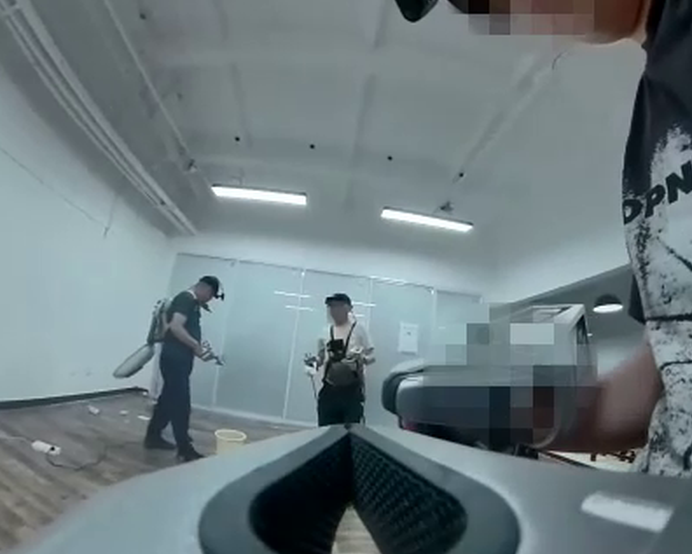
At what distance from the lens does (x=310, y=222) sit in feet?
15.30

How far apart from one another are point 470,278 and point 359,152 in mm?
2887

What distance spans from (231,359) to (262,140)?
127.46 inches

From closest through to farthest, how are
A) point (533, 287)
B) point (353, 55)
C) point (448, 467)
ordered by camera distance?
point (448, 467)
point (353, 55)
point (533, 287)

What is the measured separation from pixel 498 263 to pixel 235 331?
15.765ft

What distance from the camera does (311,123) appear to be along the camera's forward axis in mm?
3081

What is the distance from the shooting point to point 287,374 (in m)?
3.79

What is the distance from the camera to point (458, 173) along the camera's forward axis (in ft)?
11.60

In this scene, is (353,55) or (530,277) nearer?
(353,55)

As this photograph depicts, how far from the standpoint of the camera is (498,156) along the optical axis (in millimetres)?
3069

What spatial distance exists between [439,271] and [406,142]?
2278mm

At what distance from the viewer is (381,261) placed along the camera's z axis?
4.53m

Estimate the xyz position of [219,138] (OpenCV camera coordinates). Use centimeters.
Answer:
(-175.3, -196.6, 331.0)

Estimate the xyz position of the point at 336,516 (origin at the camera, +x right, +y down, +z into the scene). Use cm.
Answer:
(-0.3, 9.1, 7.8)

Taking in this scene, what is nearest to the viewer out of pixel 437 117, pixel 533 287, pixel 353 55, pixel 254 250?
pixel 353 55

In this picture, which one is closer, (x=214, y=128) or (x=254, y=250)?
(x=214, y=128)

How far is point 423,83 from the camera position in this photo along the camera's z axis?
241.7 cm

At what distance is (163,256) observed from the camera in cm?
423.6

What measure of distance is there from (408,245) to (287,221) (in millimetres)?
2186

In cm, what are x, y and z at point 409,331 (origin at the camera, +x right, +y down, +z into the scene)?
(105.0, 88.0, 420.4)

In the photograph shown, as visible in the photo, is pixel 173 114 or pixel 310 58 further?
pixel 173 114

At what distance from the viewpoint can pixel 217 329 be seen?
3.89 m

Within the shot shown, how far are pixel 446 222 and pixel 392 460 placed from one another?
406.7 cm
